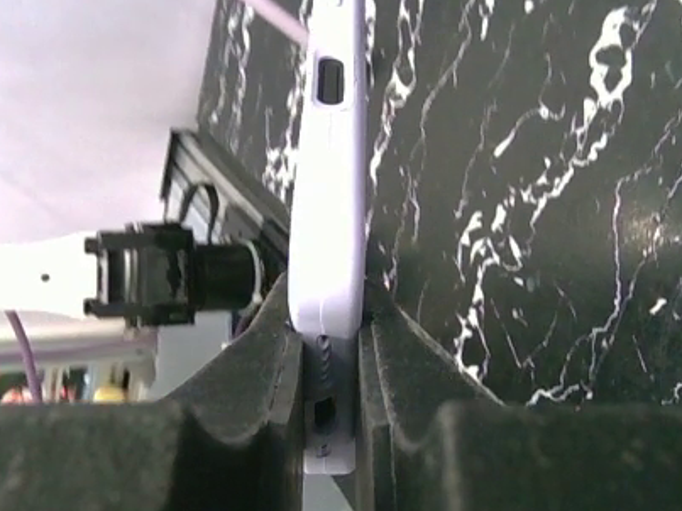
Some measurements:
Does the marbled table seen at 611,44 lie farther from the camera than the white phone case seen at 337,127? Yes.
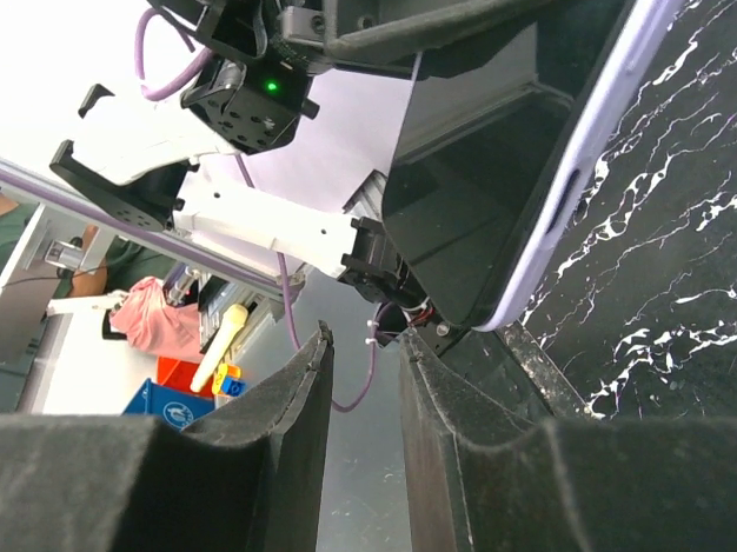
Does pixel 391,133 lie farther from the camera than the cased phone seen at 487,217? Yes.
